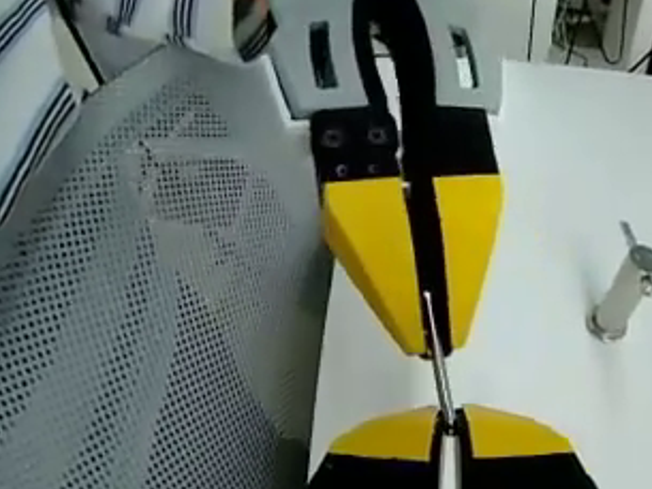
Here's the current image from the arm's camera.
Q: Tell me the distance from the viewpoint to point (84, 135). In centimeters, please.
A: Point (84, 135) sits about 19.3 centimeters away.
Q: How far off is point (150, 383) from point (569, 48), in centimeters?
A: About 233.6 centimeters apart.
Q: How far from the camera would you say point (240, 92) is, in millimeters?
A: It's 279 millimeters away.
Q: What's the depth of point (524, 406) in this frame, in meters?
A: Looks like 0.210 meters.
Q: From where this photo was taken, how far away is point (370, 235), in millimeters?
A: It's about 110 millimeters away.
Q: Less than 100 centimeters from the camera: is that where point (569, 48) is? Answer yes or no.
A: no
